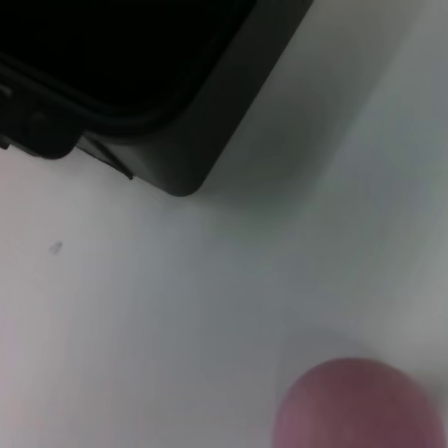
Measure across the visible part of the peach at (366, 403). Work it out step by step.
Physical size ≈ 5.6 cm
Edge pixels: (281, 403), (434, 403)
Size in the image = 434 - 281 = 153 px
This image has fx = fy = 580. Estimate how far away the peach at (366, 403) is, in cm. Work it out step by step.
Depth = focal length * physical size / size in the image = 580 * 5.6 / 153 = 21.2 cm
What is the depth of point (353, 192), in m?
0.224
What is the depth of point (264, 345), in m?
0.219
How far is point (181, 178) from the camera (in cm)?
19.3
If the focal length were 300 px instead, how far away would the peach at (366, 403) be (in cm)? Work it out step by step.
Depth = focal length * physical size / size in the image = 300 * 5.6 / 153 = 11.0 cm
